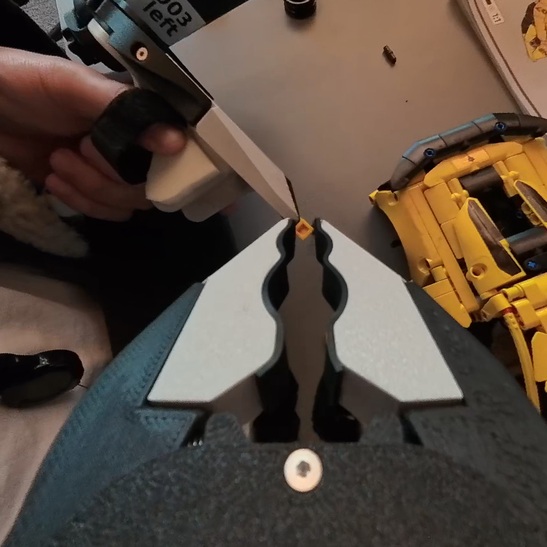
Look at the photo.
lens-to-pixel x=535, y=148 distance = 17.7 centimetres
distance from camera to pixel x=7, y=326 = 19.2 centimetres
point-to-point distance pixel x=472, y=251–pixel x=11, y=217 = 26.8 centimetres
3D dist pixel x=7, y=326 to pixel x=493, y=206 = 29.3 centimetres
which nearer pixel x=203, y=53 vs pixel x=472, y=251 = Pixel x=472, y=251
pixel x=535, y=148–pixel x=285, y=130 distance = 18.4 centimetres
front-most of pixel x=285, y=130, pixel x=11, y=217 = Pixel x=11, y=217
